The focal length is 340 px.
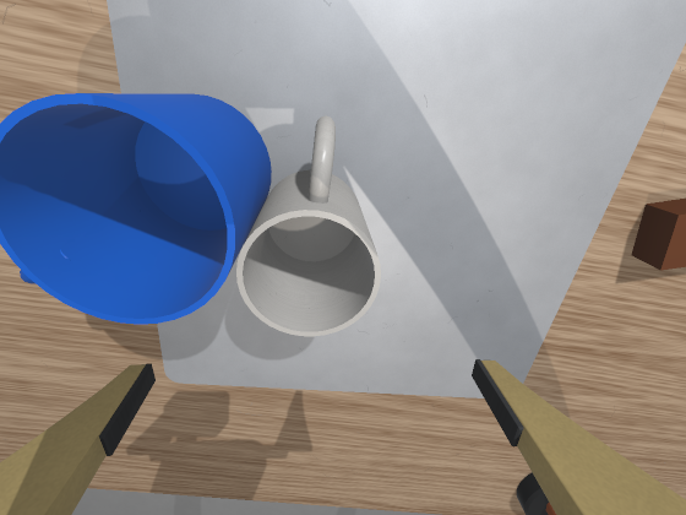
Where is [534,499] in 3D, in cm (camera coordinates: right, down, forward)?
(21.2, 26.9, 38.1)

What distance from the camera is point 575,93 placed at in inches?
8.58

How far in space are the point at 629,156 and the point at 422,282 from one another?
0.534ft

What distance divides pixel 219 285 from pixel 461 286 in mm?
202

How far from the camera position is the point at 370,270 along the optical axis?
0.584ft

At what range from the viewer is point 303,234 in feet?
0.796

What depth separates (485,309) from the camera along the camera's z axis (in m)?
0.287

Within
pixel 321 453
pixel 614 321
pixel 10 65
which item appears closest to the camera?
pixel 10 65

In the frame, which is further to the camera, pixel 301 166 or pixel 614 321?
pixel 614 321

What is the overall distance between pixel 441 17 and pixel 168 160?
0.609ft

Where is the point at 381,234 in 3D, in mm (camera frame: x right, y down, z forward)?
(28, -17, 251)

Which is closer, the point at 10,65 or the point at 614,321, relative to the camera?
the point at 10,65

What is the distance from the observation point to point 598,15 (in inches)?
7.89

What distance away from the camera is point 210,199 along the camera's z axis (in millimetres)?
227

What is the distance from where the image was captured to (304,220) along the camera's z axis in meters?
0.238

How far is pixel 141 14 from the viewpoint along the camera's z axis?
0.183m

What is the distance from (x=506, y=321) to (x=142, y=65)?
12.76 inches
